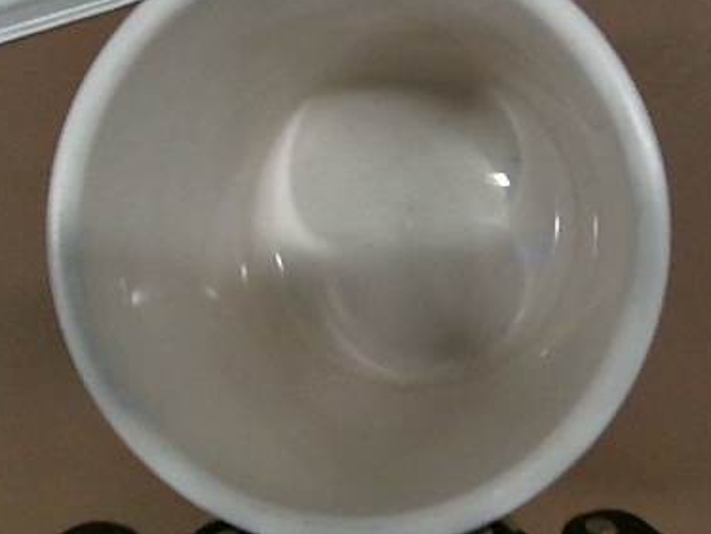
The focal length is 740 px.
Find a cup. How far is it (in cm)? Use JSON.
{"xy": [358, 202], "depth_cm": 18.4}
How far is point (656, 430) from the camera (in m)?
0.213
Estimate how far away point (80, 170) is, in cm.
11.3
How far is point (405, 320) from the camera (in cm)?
18.5
